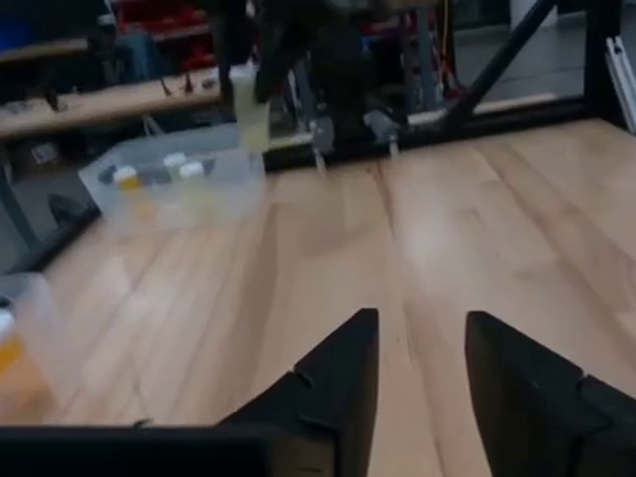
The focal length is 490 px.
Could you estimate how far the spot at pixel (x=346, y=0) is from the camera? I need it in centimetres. Approx. 35.1 cm
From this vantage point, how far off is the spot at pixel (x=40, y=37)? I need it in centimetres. Approx. 405.4 cm
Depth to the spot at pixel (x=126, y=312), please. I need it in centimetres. Approx. 45.6 cm
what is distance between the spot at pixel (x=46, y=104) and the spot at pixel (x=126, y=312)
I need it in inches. Approx. 100.7 in
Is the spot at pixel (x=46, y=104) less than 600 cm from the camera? Yes
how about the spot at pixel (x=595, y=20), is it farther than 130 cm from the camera No
